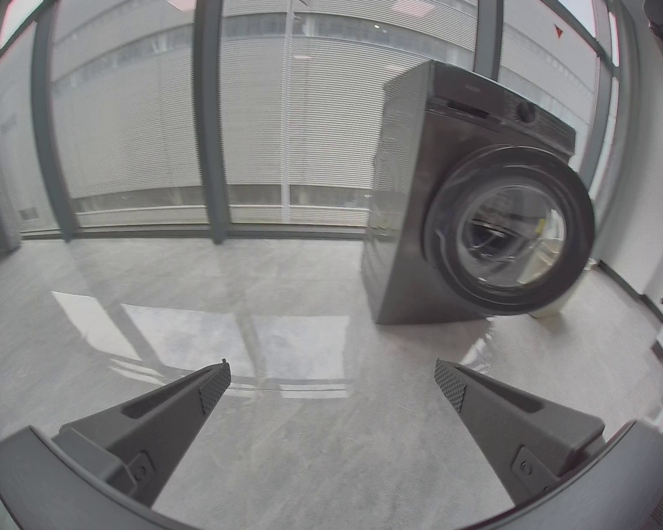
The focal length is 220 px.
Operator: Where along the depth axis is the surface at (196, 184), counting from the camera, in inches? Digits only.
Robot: 44
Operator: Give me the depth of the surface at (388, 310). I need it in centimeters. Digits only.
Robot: 76
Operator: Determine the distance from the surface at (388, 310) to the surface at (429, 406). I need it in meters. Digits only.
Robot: 0.34
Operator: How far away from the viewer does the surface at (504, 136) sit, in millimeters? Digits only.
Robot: 412
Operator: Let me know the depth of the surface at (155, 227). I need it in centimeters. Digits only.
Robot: 122
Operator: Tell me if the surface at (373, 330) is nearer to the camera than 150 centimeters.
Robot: yes
